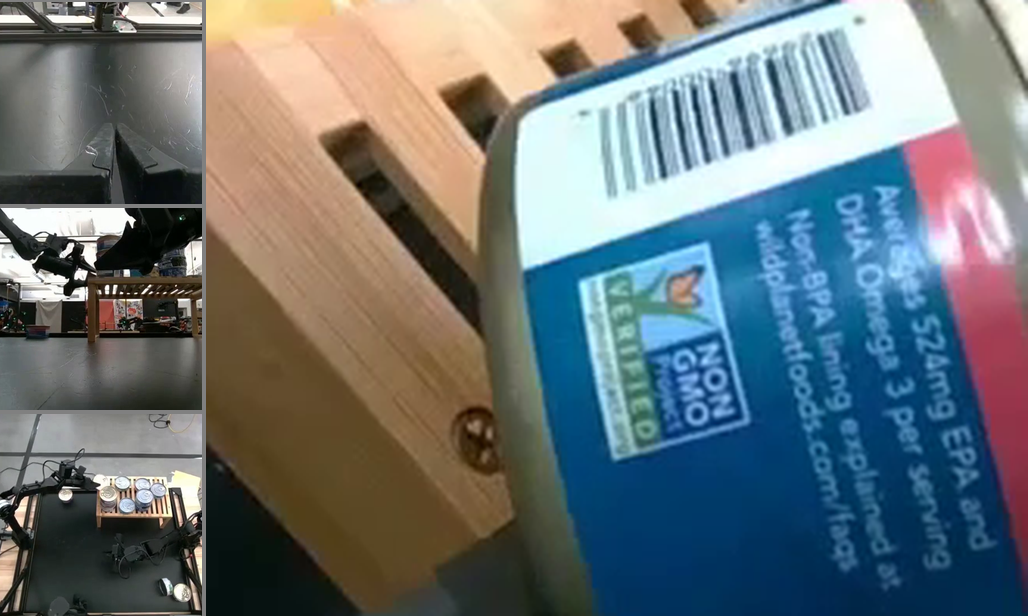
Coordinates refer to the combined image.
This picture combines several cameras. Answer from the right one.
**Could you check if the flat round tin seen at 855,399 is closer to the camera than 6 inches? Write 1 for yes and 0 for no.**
1

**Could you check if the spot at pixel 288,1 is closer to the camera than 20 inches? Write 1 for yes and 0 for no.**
0

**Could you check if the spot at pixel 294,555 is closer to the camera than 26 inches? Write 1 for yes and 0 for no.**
1

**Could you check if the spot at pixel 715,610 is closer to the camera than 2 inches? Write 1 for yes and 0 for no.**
0

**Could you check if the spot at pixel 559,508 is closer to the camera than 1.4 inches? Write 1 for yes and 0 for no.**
0

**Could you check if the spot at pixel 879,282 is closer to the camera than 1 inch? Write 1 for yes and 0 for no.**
0

